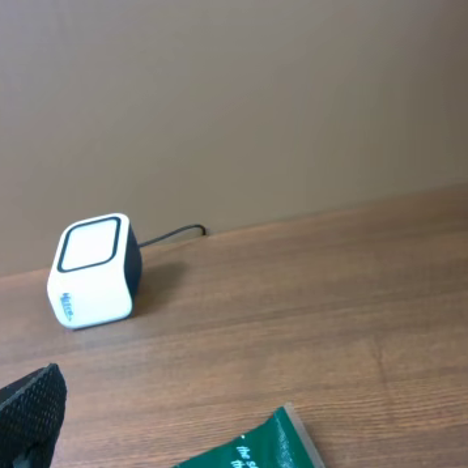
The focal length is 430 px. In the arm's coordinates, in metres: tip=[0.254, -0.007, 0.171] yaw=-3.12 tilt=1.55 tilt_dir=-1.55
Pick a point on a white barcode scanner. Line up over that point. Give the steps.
White barcode scanner: at (97, 266)
Going straight down, the gripper lands: below the image
Gap right in the image ~ -0.221 m
Gap up in the image ~ 0.334 m
Image right, in the arm's axes = (cos(yaw), sin(yaw)) = (cos(-3.12), sin(-3.12)) = (-1.000, -0.022)
Image up, in the arm's axes = (-sin(yaw), cos(yaw)) = (0.022, -1.000)
Move = gap right * image right + gap up * image up = -0.221 * (-1.000, -0.022) + 0.334 * (0.022, -1.000) = (0.228, -0.329) m
Goal = tip + move = (0.254, -0.007) + (0.228, -0.329) = (0.482, -0.336) m
Distance to move = sqrt(0.228**2 + (-0.329)**2) = 0.400 m
Already lined up (within 0.02 m)? 0.400 >= 0.02, so no
